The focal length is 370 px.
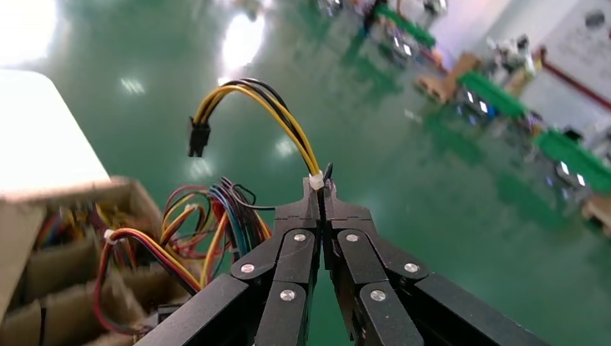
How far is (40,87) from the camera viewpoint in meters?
1.08

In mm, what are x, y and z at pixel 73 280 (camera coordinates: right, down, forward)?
(-365, 168, 551)

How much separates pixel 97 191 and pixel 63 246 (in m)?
0.11

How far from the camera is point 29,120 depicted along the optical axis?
3.186 ft

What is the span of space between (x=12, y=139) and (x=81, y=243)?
22.60 inches

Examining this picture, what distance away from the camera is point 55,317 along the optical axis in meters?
0.47

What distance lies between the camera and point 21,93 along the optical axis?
1029 millimetres

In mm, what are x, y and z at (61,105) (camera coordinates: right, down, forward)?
(-731, -201, 1070)

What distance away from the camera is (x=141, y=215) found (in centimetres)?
62.8

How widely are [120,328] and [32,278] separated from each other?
142 millimetres

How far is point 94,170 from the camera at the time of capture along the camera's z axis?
3.164ft

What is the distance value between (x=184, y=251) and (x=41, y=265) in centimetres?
19.9

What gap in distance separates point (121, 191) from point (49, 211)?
0.11 meters

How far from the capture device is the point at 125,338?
1.461 feet

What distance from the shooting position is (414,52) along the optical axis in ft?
24.82

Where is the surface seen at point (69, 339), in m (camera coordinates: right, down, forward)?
(-0.344, 0.243, 0.509)

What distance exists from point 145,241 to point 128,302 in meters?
0.09

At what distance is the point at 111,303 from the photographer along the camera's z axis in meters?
0.51
